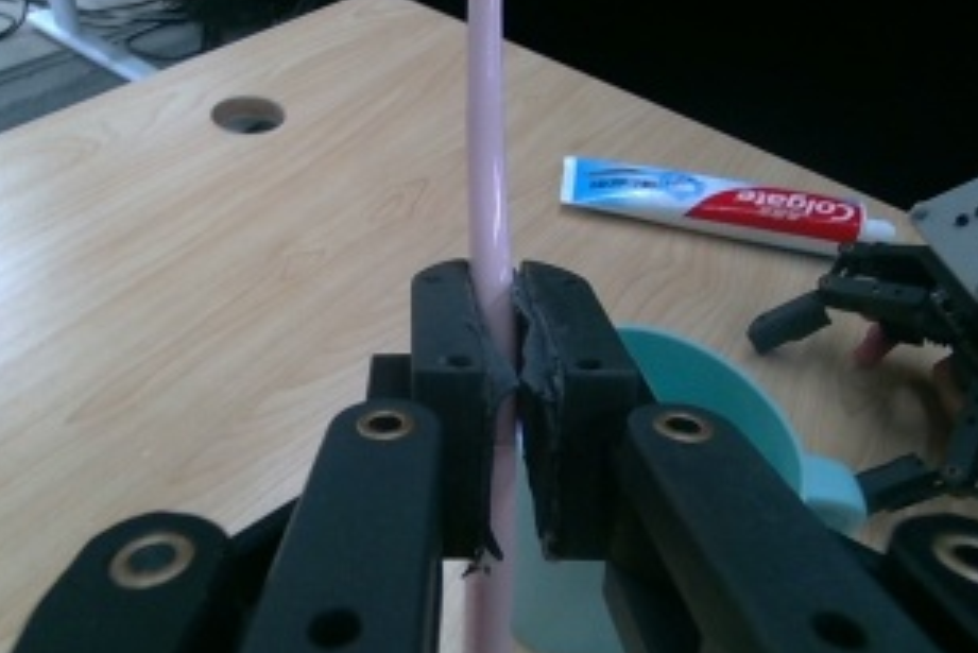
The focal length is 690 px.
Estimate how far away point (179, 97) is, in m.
0.474
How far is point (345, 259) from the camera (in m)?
0.384
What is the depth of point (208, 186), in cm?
41.2
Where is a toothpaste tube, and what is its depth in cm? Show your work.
Location: (769, 215)
Opposite edges: (565, 178), (894, 237)
Size in the image = sqrt((894 - 565)^2 + (237 - 178)^2) = 334 px
Physical size: about 20.8 cm
Distance from the camera = focal length * physical size / size in the image = 690 * 20.8 / 334 = 43.0 cm
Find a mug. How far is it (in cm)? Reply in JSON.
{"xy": [559, 616], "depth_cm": 22.4}
